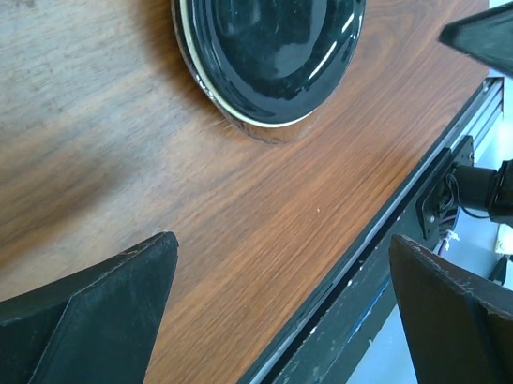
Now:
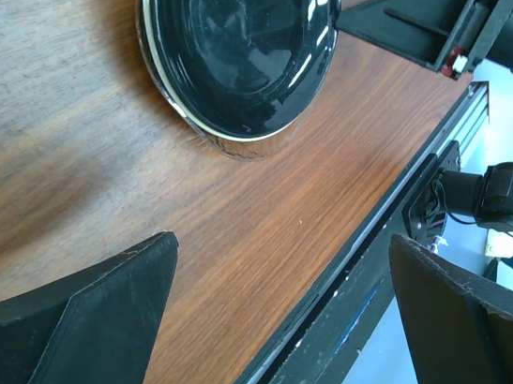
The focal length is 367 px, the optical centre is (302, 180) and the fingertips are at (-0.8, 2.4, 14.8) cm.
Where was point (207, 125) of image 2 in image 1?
[234, 108]
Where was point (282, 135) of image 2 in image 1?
[305, 122]
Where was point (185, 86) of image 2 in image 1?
[215, 70]
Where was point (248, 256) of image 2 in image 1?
[268, 241]
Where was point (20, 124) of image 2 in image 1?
[60, 102]
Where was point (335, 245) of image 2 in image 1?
[350, 235]
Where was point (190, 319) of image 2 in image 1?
[212, 301]
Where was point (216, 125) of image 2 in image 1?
[242, 110]
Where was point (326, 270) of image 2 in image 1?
[341, 259]
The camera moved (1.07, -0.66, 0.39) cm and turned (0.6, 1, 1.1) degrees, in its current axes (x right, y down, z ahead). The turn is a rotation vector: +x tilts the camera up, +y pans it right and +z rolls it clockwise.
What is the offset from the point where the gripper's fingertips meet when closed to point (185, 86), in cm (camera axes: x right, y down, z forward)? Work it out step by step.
In image 1: (215, 70)
Lens distortion: small
With the camera's turn undone = (215, 70) rotated by (-0.6, -1, -1.1) degrees = (206, 75)
Parallax in x = 206 - 185 = 21 px
Pixels from centre = 206 - 302 = -96 px
Depth = (focal length * move right - pixels from centre * move ahead) / parallax = (367 * 1.07 - (-96) * 0.39) / 21 = (392.69 - (-37.44)) / 21 = 430.13 / 21 = 20.5 cm
Right of the camera = (x - centre x) * depth / focal length = (185 - 302) * 20.5 / 367 = -6.5 cm
Down from the camera = (y - centre y) * depth / focal length = (86 - 180) * 20.5 / 367 = -5.3 cm
Offset = (right, down, depth) - fingertips = (-6.5, -5.3, 20.5) - (-0.8, 2.4, 14.8) = (-5.7, -7.7, 5.7) cm
Would closing now pinch that exact spot? no
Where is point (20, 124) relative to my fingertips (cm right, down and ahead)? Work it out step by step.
In image 1: (60, 102)
Lens distortion: small
With the camera's turn undone = (60, 102) rotated by (-0.6, -1, -1.1) degrees = (50, 110)
Parallax in x = 50 - 20 = 30 px
Pixels from centre = 50 - 302 = -252 px
Depth = (focal length * move right - pixels from centre * move ahead) / parallax = (367 * 1.07 - (-252) * 0.39) / 30 = (392.69 - (-98.28)) / 30 = 490.97 / 30 = 16.4 cm
Right of the camera ~ -12.8 cm
Down from the camera ~ -2.5 cm
Offset = (right, down, depth) - fingertips = (-12.8, -2.5, 16.4) - (-0.8, 2.4, 14.8) = (-12.0, -4.9, 1.6) cm
Would closing now pinch that exact spot? no
